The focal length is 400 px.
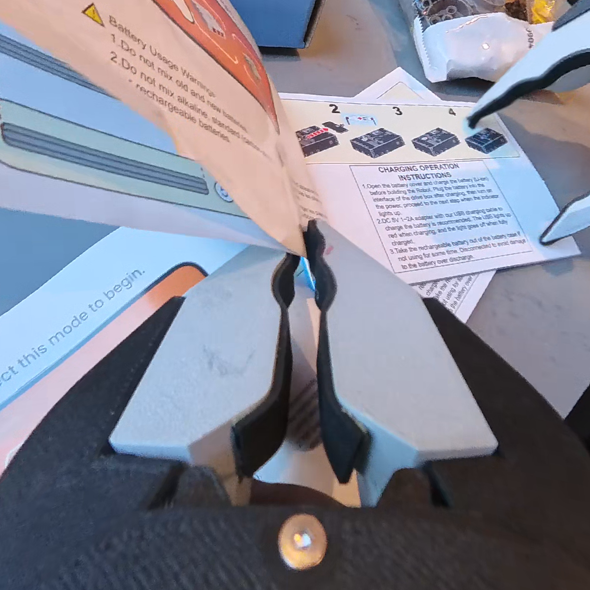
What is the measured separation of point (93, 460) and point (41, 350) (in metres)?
0.103

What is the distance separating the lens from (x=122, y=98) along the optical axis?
8.4 cm

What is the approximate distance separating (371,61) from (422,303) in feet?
0.813

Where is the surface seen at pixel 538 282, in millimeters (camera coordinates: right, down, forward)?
(141, -8, 228)

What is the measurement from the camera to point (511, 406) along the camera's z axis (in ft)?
0.234

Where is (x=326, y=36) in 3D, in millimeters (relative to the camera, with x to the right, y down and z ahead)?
(23, -185, 271)

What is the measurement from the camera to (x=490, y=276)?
0.714ft

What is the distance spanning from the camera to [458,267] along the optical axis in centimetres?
21.1

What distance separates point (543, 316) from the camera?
0.721 ft

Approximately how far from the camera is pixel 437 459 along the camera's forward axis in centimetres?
6.5

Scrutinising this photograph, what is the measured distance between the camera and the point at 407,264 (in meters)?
0.201

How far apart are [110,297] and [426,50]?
265mm

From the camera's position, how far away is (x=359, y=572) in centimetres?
5.0

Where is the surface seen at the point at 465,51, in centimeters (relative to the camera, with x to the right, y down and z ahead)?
(12.0, -17.1, 26.3)

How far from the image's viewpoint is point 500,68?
10.74 inches
